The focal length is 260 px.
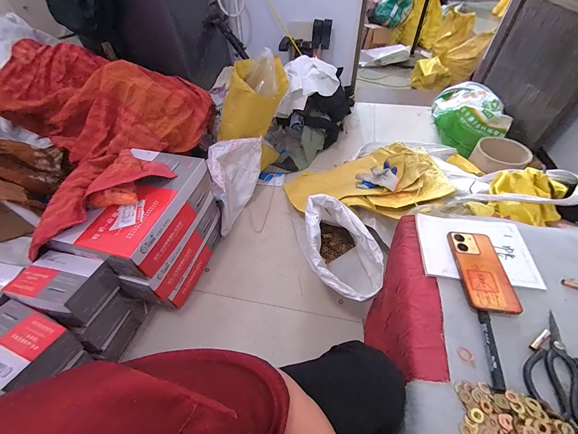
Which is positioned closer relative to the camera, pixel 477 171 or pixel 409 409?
pixel 409 409

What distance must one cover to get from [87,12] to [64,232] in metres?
0.891

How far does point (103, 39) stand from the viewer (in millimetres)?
1062

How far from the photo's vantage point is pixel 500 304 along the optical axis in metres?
0.425

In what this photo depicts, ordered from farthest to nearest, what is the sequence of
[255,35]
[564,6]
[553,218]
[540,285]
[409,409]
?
[255,35]
[564,6]
[553,218]
[540,285]
[409,409]

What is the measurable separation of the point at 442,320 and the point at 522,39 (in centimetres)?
152.4

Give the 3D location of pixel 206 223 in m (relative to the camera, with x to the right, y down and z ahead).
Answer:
(-0.298, 0.025, 0.925)

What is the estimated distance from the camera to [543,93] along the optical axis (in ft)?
3.618

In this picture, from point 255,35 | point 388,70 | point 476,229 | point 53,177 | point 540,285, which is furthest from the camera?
point 388,70

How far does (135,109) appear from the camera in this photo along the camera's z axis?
0.905 metres

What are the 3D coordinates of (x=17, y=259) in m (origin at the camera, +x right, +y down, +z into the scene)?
(-0.820, 0.129, 0.771)

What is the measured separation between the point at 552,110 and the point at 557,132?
4.76 inches

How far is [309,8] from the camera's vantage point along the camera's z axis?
1.447m

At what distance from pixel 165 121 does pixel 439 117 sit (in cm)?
125.3

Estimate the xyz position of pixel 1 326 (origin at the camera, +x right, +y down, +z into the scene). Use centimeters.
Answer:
(-59.8, 22.8, 53.2)

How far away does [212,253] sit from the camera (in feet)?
3.361

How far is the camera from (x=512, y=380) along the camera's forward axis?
37.4 centimetres

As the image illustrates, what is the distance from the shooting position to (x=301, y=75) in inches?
49.31

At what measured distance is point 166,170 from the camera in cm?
77.5

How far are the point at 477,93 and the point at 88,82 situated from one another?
5.528ft

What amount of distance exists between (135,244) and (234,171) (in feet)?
1.931

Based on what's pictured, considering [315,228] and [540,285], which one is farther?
[315,228]

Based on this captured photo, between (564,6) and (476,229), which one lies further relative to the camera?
(564,6)
